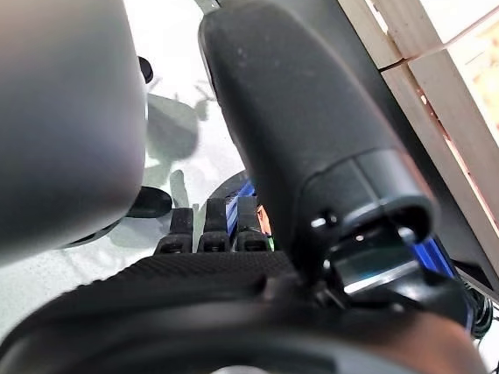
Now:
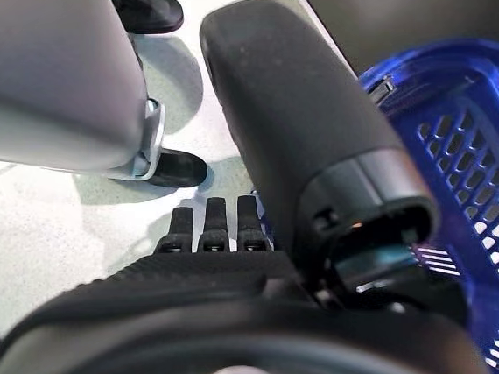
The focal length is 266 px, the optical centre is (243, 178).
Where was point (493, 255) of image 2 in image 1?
hidden
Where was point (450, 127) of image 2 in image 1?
hidden
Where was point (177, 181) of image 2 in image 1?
[146, 213]
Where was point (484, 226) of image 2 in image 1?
hidden
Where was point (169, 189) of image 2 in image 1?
[139, 218]
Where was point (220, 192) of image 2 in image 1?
hidden
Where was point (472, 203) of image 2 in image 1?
hidden
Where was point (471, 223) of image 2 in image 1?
hidden
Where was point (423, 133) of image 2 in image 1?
hidden
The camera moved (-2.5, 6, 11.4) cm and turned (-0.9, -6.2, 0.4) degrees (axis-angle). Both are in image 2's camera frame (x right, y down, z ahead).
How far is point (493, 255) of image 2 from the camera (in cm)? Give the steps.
Match in image 1: hidden, so can't triangulate
Depth ≈ 31.6 cm
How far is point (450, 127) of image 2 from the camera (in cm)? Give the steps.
Match in image 1: hidden, so can't triangulate
Depth ≈ 29.2 cm
